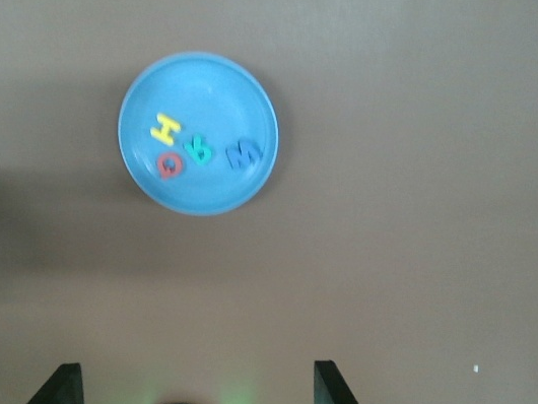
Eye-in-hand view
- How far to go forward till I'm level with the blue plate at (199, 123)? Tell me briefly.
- 0.351m forward.
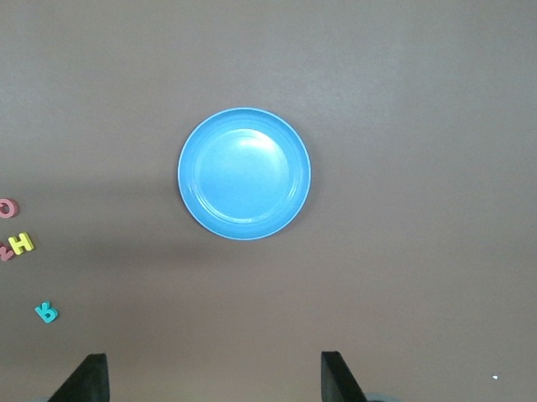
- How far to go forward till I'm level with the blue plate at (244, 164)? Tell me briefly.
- 0.406m forward.
